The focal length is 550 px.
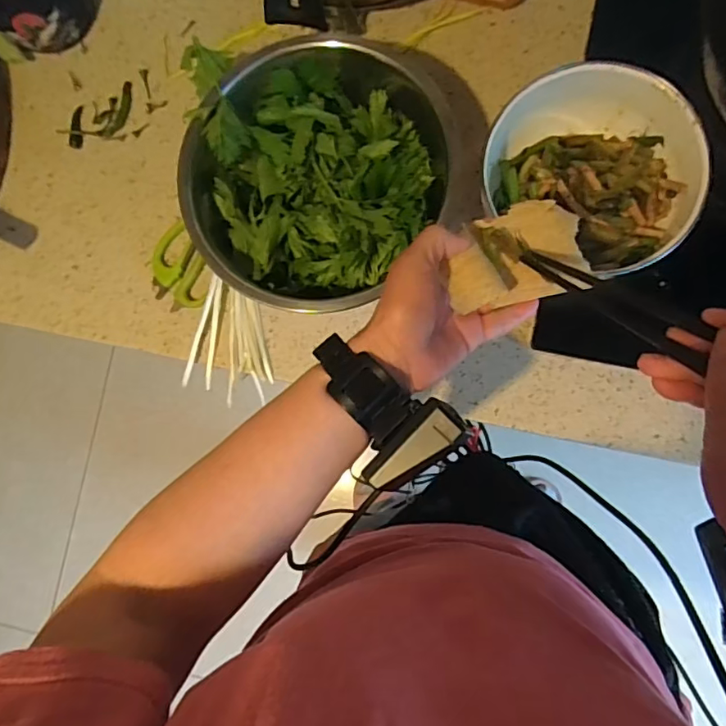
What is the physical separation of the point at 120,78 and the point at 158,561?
51.8cm

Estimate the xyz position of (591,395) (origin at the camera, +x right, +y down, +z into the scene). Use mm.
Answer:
(210, 30, 503)

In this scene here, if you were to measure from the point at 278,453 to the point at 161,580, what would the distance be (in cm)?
9.0

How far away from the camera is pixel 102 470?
4.377 feet

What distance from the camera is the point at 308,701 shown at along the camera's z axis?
21.6 centimetres

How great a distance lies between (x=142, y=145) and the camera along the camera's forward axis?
57.4 centimetres

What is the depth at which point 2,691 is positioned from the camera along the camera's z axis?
0.742 ft

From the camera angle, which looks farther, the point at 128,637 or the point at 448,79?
the point at 448,79

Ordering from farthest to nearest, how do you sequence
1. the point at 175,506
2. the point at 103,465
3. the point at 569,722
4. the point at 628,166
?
the point at 103,465 → the point at 628,166 → the point at 175,506 → the point at 569,722

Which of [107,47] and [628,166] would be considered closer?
[628,166]

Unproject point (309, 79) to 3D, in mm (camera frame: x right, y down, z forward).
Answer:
(-49, -260, 501)

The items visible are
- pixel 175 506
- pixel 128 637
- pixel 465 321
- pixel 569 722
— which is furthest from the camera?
pixel 465 321

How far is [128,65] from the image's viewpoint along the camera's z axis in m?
0.580

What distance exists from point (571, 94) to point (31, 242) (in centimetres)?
55.7

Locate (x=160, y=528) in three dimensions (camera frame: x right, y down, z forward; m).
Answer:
(-0.113, 0.092, 0.306)

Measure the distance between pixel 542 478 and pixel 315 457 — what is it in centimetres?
102.5

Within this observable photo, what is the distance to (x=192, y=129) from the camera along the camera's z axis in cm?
46.4

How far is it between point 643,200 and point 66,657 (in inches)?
20.86

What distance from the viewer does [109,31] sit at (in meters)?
0.590

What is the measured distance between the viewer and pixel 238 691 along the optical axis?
0.224 metres

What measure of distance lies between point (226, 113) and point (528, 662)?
44.9 cm

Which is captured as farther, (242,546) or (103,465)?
(103,465)

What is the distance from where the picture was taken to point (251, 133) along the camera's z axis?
1.564 feet
